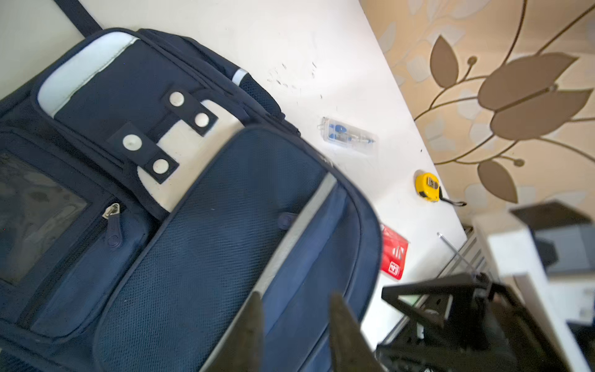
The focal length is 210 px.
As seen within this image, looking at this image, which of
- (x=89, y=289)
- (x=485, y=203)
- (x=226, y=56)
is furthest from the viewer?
(x=485, y=203)

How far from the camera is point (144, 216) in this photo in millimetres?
194

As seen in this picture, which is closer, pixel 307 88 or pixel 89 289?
pixel 89 289

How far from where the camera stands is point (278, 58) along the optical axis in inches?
15.72

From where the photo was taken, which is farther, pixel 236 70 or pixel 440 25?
pixel 440 25

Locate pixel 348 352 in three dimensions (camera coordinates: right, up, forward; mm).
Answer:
(15, -47, 62)

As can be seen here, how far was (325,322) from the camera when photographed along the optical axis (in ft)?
0.68

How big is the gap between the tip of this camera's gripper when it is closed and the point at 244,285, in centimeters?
12.7

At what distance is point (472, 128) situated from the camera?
49.3 cm

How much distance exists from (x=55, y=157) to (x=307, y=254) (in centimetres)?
25.1

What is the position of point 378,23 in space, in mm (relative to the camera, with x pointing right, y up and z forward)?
(224, 419, 572)

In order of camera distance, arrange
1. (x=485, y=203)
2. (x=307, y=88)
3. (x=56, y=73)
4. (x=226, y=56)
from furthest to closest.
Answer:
(x=485, y=203), (x=307, y=88), (x=226, y=56), (x=56, y=73)

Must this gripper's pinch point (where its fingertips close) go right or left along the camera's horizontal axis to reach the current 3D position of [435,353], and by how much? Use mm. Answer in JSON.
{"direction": "right", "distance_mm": 100}

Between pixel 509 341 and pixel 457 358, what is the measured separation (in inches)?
1.43

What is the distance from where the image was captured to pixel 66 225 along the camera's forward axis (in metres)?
0.17

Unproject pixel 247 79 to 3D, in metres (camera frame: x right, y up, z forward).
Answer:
(-0.071, 0.142, 0.295)

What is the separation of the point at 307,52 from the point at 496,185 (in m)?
0.53

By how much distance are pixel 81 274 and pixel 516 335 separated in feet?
1.08

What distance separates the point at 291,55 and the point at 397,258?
1.427 ft

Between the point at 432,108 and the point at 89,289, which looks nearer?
the point at 89,289

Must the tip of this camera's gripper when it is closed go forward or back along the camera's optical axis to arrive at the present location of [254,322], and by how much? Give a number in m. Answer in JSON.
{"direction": "back", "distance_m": 0.018}

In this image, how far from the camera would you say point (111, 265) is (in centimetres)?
17.6

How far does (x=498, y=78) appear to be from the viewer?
1.400 feet

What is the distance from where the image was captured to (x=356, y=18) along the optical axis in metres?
0.51

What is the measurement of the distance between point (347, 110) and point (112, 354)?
465 millimetres

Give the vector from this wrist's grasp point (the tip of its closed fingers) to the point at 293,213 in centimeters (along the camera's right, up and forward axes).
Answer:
(-0.4, 2.3, 13.2)

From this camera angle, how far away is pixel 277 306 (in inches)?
8.13
